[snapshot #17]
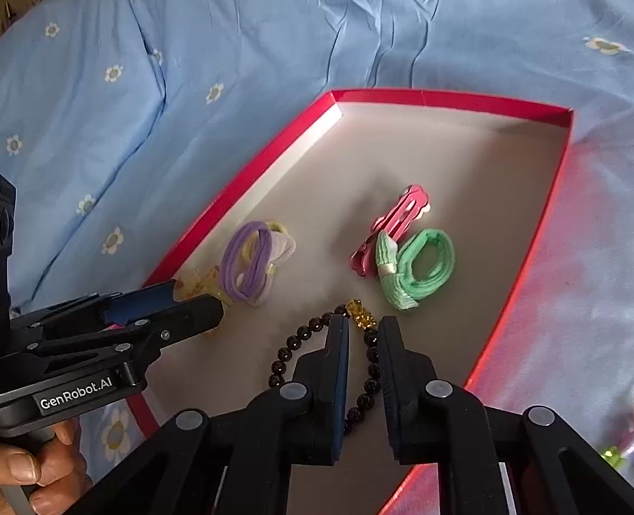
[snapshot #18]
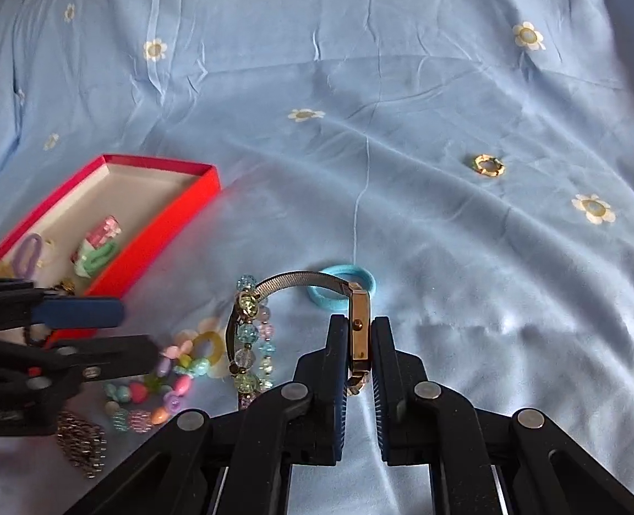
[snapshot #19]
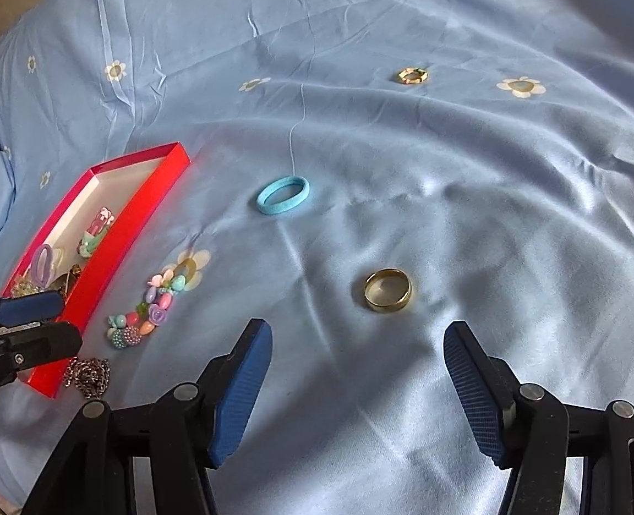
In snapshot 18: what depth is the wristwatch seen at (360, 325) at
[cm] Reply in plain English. It's 11.5 cm away.
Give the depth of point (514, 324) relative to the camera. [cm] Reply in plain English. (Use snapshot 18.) About 16.7 cm from the camera.
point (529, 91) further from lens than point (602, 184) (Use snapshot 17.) yep
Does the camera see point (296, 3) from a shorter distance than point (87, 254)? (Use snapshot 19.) nope
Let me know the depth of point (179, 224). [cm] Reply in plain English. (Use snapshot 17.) 29.6 cm.
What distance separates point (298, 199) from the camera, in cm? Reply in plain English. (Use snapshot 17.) Around 24.8 cm.
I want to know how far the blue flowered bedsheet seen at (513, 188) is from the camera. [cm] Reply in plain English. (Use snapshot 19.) I'd estimate 16.9 cm.
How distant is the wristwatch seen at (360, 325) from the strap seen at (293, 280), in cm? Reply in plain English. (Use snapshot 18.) approx 4.4 cm
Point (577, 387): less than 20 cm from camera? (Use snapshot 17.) yep
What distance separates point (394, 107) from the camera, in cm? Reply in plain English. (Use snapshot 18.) It's roughly 36.7 cm from the lens.
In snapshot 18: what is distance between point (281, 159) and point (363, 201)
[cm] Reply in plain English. ~9.9 cm
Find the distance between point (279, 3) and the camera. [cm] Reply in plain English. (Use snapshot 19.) Somewhere near 42.0 cm.
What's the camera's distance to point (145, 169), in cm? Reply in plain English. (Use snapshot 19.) It's 37.3 cm away.
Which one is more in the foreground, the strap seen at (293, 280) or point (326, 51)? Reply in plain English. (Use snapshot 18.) The strap seen at (293, 280) is the nearer one.
